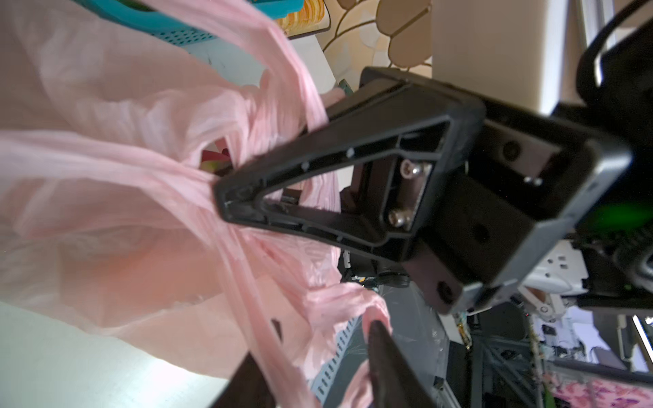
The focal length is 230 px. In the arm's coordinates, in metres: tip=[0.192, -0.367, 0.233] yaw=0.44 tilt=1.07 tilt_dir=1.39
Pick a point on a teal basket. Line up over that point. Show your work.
Teal basket: pixel (146, 20)
Going straight down, the gripper lands at: (169, 309)
Gap right in the picture ≈ -0.079 m
Gap up in the picture ≈ 0.182 m
Picture right, in the arm's axes = (cos(yaw), sin(yaw)) = (cos(0.44), sin(0.44)) = (0.905, 0.426)
Picture up, in the arm's axes = (-sin(yaw), cos(yaw)) = (-0.426, 0.905)
Move = gap right × picture right + gap up × picture up = -0.079 × (0.905, 0.426) + 0.182 × (-0.426, 0.905) = (-0.149, 0.131) m
New position = tip + move = (0.192, -0.367) + (-0.149, 0.131) = (0.043, -0.236) m
Distance to move = √((-0.149)² + 0.131²) = 0.198 m
Lined up before moving (within 0.02 m)? 0.198 ≥ 0.02, so no
